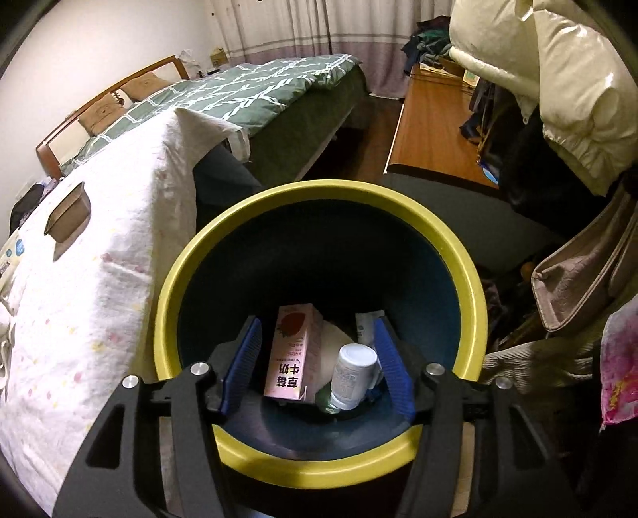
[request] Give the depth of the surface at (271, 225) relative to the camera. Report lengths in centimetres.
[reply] 23 centimetres
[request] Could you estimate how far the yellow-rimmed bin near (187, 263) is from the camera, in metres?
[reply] 0.18 metres
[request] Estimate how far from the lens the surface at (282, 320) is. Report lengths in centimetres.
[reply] 30 centimetres
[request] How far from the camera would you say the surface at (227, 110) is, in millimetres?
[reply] 749 millimetres
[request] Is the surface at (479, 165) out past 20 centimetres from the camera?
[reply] Yes
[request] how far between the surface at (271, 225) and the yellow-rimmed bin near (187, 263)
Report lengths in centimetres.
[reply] 9 centimetres
